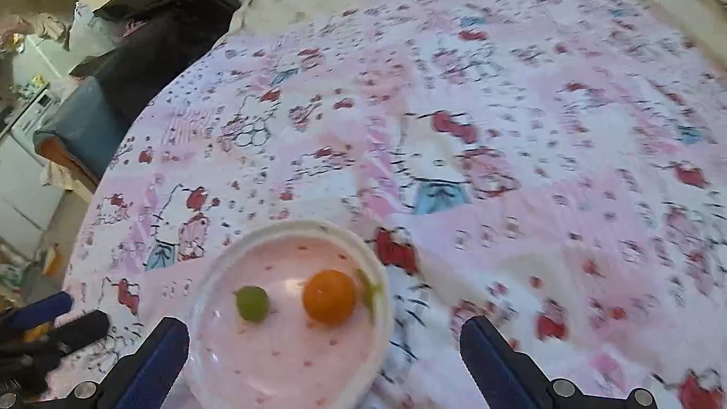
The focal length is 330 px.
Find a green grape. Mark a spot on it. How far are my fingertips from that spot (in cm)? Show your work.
Where the fingertips would meet: at (327, 316), depth ~ 12.9 cm
Green grape: at (253, 303), depth ~ 28.2 cm
Ahead = object depth - fingertip depth = 28.2 - 12.9 = 15.3 cm
Right of the fingertips ~ -6.4 cm
Down from the fingertips ~ 3.2 cm
Distance = sqrt(ahead**2 + right**2 + down**2) = sqrt(15.3**2 + (-6.4)**2 + 3.2**2) = 16.9 cm
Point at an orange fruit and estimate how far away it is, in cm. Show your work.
Position in the image: (330, 291)
Edges: (321, 322), (337, 270)
Apparent size = sqrt((337 - 321)**2 + (322 - 270)**2) = 54 px
Real size ~ 4.3 cm
Depth = focal length * real size / apparent size = 330 * 4.3 / 54 = 26.3 cm
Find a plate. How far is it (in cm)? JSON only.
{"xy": [279, 378], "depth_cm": 25.5}
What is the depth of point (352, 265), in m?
0.28
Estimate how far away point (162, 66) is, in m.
0.72
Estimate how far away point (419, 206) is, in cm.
28.0
